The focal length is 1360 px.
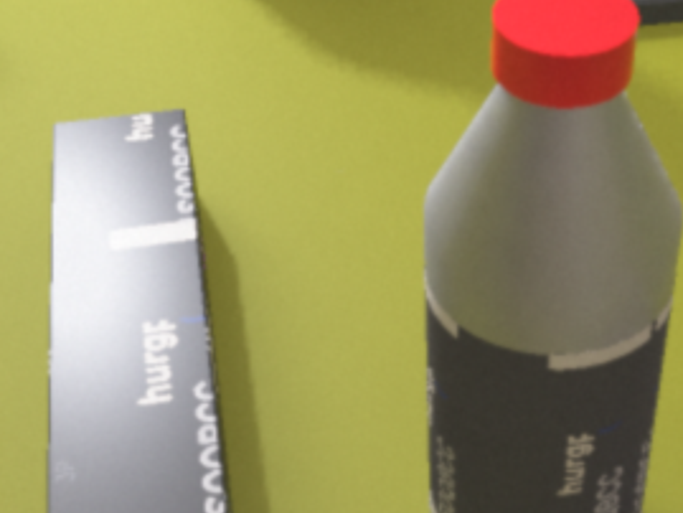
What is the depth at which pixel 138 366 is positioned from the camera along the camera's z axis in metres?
0.394

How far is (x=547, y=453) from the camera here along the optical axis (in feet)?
1.062

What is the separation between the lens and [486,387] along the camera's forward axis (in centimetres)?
31.6

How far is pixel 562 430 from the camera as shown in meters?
0.318

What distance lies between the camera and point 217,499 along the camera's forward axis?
357 mm
